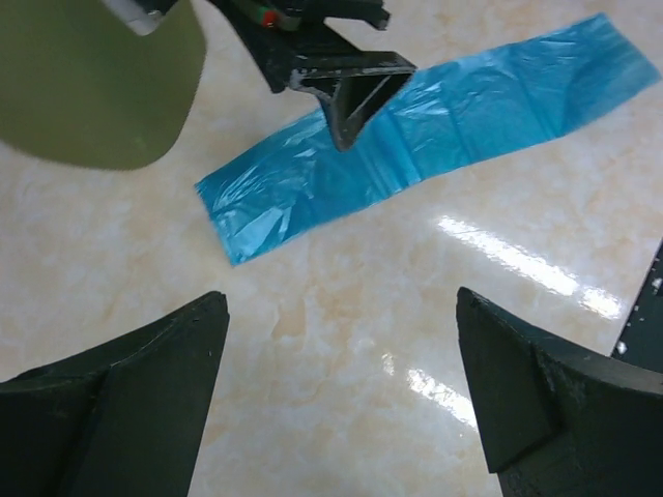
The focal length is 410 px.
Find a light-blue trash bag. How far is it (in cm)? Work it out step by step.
Pixel: (508, 98)
Edge pixels: (209, 214), (634, 46)
Span in the image = sqrt((634 - 209)^2 + (214 - 46)^2) = 457 px
True span ≈ 44.8 cm
Distance = focal length * true span / span in the image = 410 * 44.8 / 457 = 40.2 cm
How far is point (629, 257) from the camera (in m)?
0.35
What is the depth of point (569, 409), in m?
0.07
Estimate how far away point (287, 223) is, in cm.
37.6
